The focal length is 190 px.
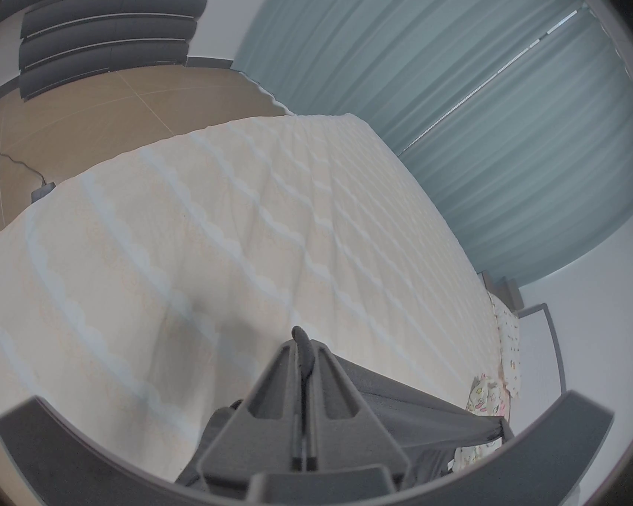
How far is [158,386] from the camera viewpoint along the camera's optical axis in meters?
0.106

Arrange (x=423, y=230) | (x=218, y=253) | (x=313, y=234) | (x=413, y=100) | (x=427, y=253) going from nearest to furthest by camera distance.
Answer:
(x=218, y=253) < (x=313, y=234) < (x=427, y=253) < (x=423, y=230) < (x=413, y=100)

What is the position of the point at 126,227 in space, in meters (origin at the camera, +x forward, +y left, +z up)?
(0.130, 0.177, 0.022)

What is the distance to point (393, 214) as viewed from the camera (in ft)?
1.711

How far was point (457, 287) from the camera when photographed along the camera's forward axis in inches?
26.09

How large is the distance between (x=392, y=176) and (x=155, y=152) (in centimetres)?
75.8

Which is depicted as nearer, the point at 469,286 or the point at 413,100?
the point at 469,286

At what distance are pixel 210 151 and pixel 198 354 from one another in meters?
0.249

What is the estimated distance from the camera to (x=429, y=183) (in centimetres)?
125.5

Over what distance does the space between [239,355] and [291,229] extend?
0.555ft

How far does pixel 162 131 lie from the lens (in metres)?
0.657

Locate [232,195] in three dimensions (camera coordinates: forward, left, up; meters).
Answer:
(0.225, 0.106, 0.072)

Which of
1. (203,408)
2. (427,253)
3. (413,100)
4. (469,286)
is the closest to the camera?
(203,408)

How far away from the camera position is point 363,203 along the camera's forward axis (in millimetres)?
435

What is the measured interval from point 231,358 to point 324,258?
17.6cm

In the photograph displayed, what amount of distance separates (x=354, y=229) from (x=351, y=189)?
12.1 cm

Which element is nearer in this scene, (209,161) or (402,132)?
(209,161)

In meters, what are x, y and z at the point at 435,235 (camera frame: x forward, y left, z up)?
(0.736, -0.494, 0.069)

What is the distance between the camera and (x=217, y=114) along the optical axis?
3.114 ft

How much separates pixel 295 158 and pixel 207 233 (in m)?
0.242

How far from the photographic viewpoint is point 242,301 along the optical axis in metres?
0.184

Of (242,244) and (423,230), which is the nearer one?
(242,244)

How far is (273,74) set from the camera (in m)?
1.271
